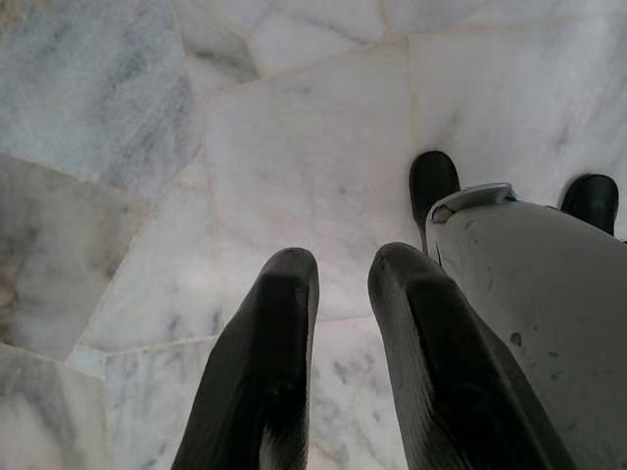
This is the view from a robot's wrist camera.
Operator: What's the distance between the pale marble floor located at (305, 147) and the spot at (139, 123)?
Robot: 10.7 inches
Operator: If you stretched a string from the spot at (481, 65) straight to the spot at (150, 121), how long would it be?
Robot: 20.6 inches
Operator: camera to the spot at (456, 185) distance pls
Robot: 24.0 inches
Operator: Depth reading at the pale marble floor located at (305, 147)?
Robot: 24.9 inches
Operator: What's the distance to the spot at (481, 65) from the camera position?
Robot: 23.3 inches
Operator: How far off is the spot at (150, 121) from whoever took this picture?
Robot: 25.3 inches
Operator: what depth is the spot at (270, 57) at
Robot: 24.0 inches
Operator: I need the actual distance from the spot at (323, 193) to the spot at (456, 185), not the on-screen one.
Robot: 8.1 inches
